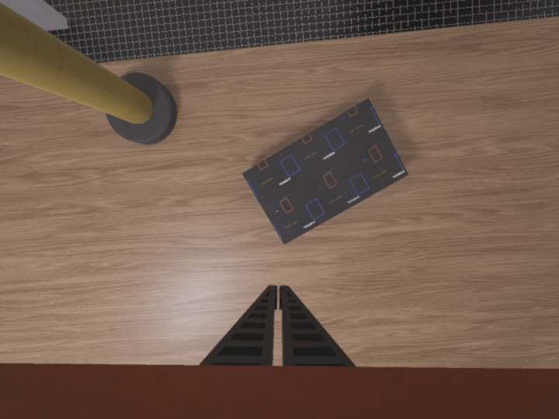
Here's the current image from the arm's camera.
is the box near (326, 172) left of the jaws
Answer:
no
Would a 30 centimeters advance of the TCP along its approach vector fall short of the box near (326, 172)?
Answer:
no
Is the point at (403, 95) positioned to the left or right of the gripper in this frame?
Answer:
right
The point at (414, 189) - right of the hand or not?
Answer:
yes
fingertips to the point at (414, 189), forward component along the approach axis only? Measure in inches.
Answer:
8.0 inches
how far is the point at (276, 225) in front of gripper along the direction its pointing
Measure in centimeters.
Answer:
17.3 centimeters
